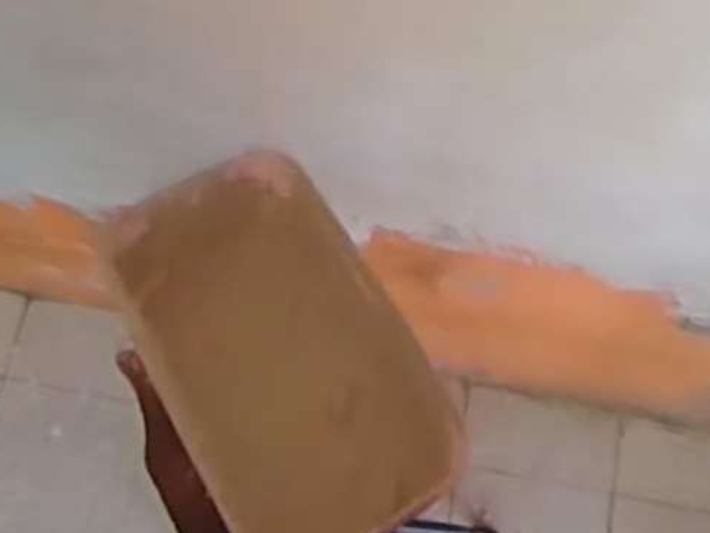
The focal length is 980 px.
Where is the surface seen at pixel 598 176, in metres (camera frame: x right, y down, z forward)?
(0.243, -0.091, 0.979)

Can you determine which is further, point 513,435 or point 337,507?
point 513,435

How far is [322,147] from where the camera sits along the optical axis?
940 millimetres

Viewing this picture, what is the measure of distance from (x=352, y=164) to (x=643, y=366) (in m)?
1.104

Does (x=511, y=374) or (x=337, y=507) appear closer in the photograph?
(x=337, y=507)

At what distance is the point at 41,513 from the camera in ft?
6.264

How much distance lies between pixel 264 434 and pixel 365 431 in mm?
51

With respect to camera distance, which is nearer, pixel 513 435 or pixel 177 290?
pixel 177 290

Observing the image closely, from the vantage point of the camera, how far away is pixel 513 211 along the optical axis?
107.3 centimetres

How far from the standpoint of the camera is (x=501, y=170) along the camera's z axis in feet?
3.262

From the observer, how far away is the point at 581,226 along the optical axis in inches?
42.14

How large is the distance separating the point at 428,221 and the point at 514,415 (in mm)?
946

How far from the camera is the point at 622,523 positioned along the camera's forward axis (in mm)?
1944

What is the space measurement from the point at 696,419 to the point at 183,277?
1.644 metres

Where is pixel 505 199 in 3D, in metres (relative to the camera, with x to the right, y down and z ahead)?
(0.163, -0.073, 1.058)

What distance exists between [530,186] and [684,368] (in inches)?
38.76

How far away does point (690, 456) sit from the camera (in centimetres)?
195.8

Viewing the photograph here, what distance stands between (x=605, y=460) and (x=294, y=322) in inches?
62.89

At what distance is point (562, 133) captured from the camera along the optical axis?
2.987 feet

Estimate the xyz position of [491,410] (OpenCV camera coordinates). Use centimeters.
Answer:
(27.1, 28.2, 197.4)

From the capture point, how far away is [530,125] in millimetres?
907
